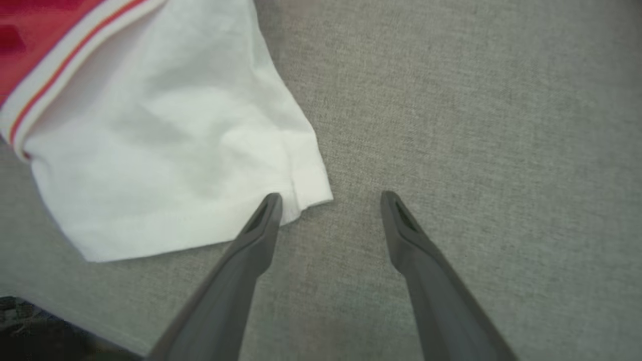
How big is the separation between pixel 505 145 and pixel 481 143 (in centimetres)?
1.1

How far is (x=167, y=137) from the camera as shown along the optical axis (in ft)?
0.348

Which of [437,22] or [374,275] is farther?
[437,22]

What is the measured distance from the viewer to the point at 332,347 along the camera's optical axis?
0.098 m

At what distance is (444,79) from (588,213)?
8.4 cm

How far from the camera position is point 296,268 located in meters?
0.103

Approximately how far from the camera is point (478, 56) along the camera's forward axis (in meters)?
0.119

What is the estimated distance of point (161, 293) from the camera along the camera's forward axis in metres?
0.108

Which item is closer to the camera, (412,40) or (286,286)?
(286,286)

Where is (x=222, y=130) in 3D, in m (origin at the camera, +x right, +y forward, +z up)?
(-0.042, 0.108, 0.021)

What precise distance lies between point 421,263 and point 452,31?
0.387 ft

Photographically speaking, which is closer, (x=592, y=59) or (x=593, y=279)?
(x=593, y=279)

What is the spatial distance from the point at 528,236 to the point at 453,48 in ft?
0.303

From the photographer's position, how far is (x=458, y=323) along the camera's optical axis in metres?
0.056

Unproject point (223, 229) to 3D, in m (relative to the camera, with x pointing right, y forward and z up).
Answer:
(-0.042, 0.108, -0.022)

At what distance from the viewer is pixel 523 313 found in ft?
0.305

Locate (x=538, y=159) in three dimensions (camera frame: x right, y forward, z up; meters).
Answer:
(0.095, 0.105, 0.009)

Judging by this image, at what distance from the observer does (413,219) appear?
0.088 meters

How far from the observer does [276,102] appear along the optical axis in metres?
0.109

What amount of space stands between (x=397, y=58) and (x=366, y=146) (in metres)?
0.049

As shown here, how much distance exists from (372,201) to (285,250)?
42mm
